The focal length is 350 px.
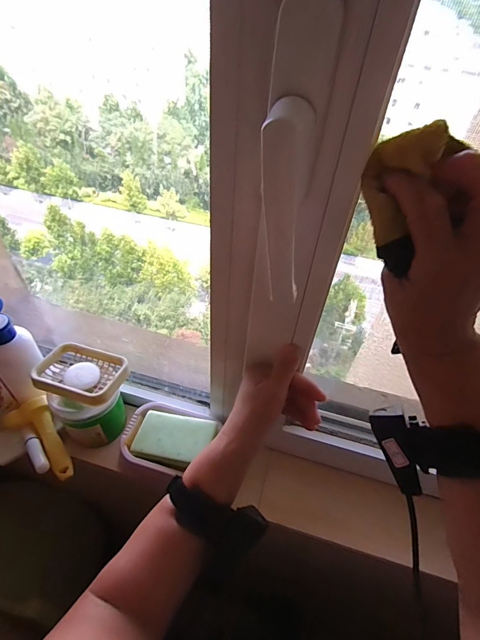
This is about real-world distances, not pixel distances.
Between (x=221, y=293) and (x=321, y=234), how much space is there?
4.99 inches

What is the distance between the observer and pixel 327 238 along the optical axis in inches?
11.09

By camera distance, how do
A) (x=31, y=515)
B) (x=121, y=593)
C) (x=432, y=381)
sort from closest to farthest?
(x=432, y=381)
(x=121, y=593)
(x=31, y=515)

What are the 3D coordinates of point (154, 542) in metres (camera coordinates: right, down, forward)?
(-0.083, 0.217, 0.343)

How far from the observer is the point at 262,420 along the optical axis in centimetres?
36.4

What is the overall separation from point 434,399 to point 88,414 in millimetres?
419

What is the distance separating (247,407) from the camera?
374 millimetres

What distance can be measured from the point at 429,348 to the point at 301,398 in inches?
6.44

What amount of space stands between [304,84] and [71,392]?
0.45 metres

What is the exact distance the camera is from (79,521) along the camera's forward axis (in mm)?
647

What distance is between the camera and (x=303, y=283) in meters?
0.32

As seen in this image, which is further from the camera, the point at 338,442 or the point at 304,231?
the point at 338,442

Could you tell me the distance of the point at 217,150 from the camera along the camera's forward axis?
0.27m

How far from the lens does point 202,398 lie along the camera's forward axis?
0.57 m

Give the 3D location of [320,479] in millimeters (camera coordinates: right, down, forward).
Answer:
(121, 239, 528)

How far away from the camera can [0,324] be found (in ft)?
1.55

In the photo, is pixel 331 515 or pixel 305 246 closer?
pixel 305 246

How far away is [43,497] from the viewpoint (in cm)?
67.0

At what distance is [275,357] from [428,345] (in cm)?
16.6

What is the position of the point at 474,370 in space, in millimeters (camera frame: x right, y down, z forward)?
(178, 38, 267)

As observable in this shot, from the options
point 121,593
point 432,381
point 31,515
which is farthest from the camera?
point 31,515

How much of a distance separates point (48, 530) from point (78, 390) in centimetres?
34.3

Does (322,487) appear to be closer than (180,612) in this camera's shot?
No
